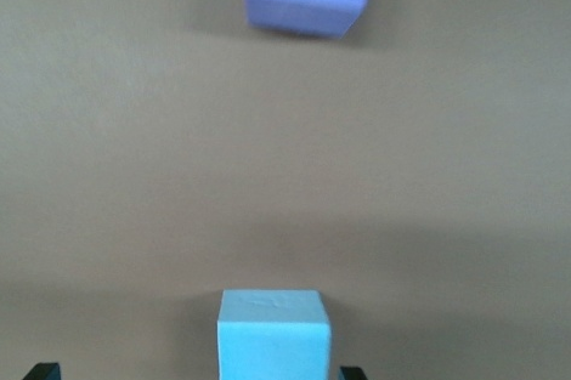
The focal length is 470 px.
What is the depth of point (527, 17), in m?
0.282
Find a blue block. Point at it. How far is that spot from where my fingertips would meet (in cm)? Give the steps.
Where the fingertips would meet: at (204, 376), depth ≈ 16.4 cm
Blue block: at (273, 332), depth ≈ 24.9 cm
Forward = object depth - fingertip depth = 24.9 - 16.4 = 8.5 cm
Right of the fingertips ≈ 3.1 cm
Down from the fingertips ≈ 0.7 cm
Total distance = √(forward² + right² + down²) = √(8.5² + 3.1² + 0.7²) = 9.1 cm
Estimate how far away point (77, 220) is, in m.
0.307
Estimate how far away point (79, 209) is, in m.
0.306
